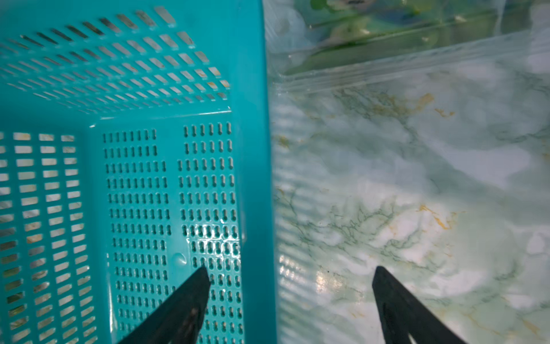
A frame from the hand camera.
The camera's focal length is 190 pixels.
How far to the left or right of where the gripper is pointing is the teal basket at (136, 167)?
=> 6.0 inches to the left
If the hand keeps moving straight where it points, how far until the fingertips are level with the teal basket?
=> ~4.4 inches
